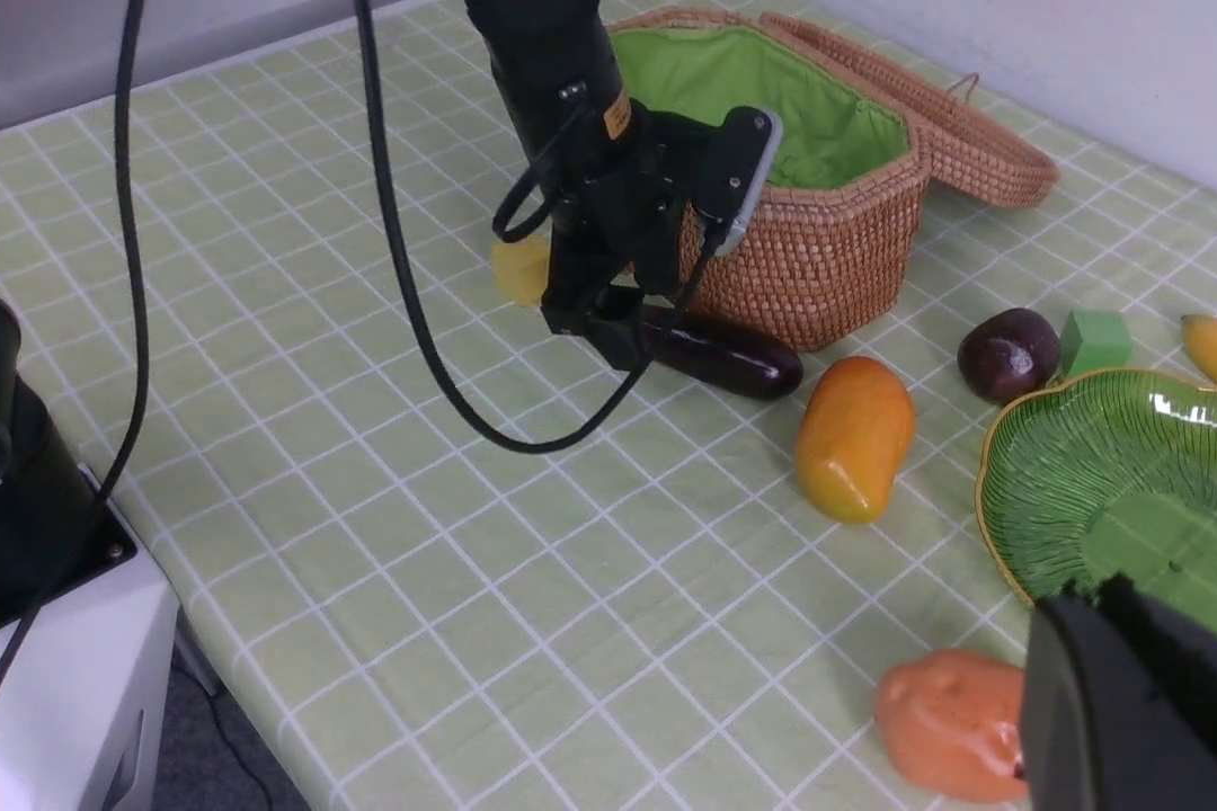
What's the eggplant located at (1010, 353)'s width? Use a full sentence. A grasp on the eggplant located at (1010, 353) requires a jaw opening of about 6.4 centimetres.
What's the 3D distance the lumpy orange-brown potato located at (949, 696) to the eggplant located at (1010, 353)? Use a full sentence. Going straight from the lumpy orange-brown potato located at (949, 696) to the eggplant located at (1010, 353) covers 26.3 centimetres.
